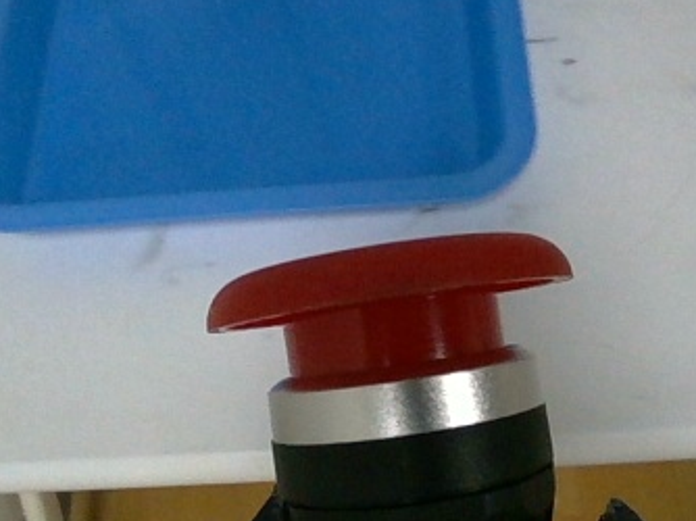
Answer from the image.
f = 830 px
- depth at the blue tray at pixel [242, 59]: 43 cm
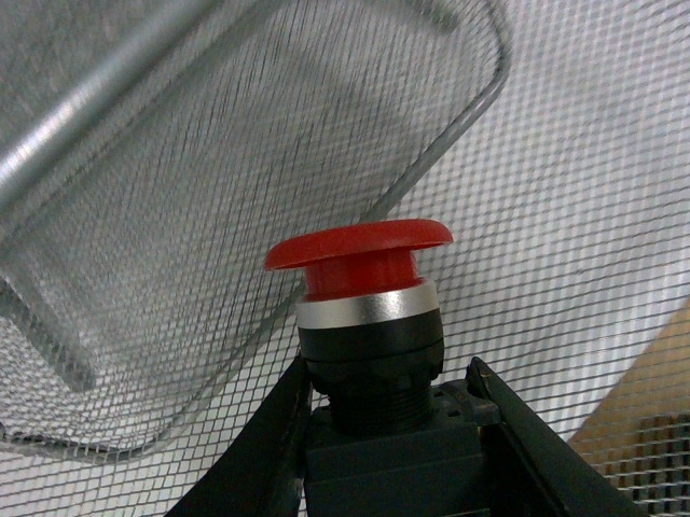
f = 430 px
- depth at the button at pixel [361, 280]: 8 cm
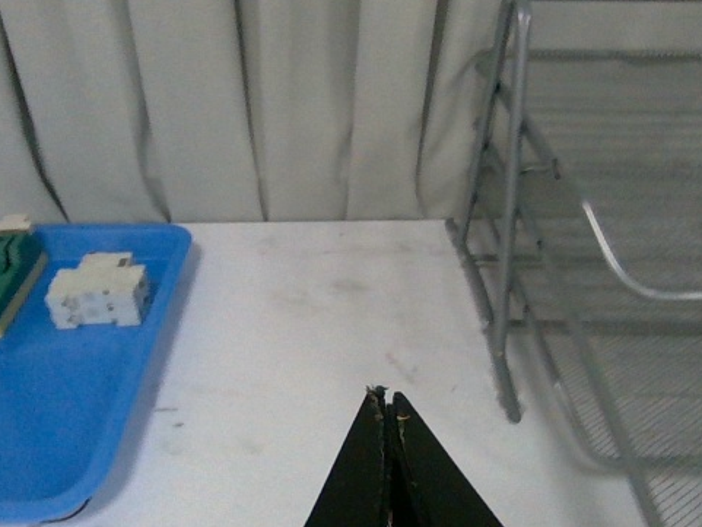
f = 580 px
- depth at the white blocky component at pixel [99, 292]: 48 cm
